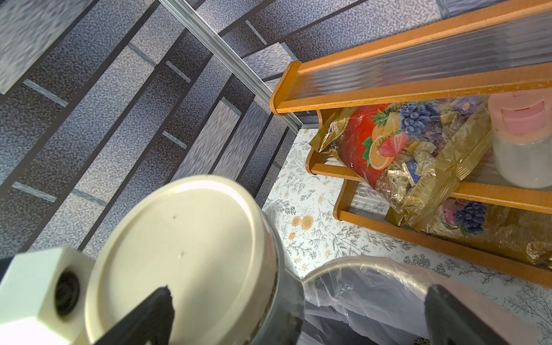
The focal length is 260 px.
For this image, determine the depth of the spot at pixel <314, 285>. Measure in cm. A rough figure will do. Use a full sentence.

The spot at pixel <314, 285> lies at roughly 28 centimeters from the camera.

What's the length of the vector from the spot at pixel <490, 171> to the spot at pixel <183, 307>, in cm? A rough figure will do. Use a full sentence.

The distance separating the spot at pixel <490, 171> and the spot at pixel <183, 307> is roughly 36 centimeters.

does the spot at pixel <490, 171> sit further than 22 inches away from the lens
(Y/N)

N

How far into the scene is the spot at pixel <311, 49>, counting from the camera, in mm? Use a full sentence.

The distance between the lens and the spot at pixel <311, 49> is 592 millimeters.

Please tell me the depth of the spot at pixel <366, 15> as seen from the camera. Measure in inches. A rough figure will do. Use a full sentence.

The spot at pixel <366, 15> appears at a camera distance of 18 inches.

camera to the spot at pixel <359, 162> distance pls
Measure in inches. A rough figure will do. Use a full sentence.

From the lens, the spot at pixel <359, 162> is about 16 inches away.

